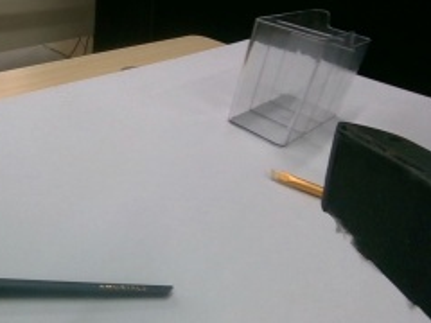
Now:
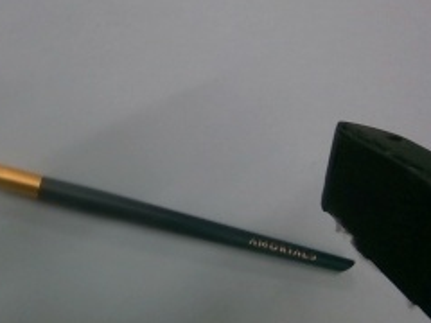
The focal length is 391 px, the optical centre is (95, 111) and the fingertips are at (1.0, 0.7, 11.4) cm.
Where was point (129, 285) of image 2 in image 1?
out of view
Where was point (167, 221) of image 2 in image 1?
[43, 290]
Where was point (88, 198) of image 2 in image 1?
out of view
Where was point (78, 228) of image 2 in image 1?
out of view
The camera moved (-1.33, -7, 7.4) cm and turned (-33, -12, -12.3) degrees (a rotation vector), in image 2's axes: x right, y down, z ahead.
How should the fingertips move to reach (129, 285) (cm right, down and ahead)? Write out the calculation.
In image 1: out of view, so can't triangulate
Estimated depth: about 12.3 cm
Right of the camera = (x - centre x) * depth / focal length = (129 - 95) * 12.3 / 391 = 1.1 cm
Down from the camera = (y - centre y) * depth / focal length = (285 - 111) * 12.3 / 391 = 5.5 cm
Offset = (right, down, depth) - fingertips = (1.1, 5.5, 12.3) - (1.0, 0.7, 11.4) = (0.1, 4.8, 0.9) cm
Would the fingertips close on that exact spot? no
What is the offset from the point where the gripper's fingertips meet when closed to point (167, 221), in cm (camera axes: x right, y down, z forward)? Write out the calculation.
In image 1: (43, 290)
Lens distortion: small
With the camera's turn undone = (43, 290) rotated by (33, 12, 12.3) degrees = (117, 48)
Disparity in y = 48 - 221 = -173 px
Pixels from centre = 48 - 111 = -63 px
Depth = (focal length * move down - pixels from centre * move ahead) / disparity = (391 * (-7) - (-63) * 7.4) / (-173) = (-2737 - (-466.2)) / (-173) = -2270.8 / (-173) = 13.1 cm
Right of the camera = (x - centre x) * depth / focal length = (167 - 95) * 13.1 / 391 = 2.4 cm
Down from the camera = (y - centre y) * depth / focal length = (221 - 111) * 13.1 / 391 = 3.7 cm
Offset = (right, down, depth) - fingertips = (2.4, 3.7, 13.1) - (1.0, 0.7, 11.4) = (1.4, 3.0, 1.7) cm
Would the fingertips close on that exact spot? no
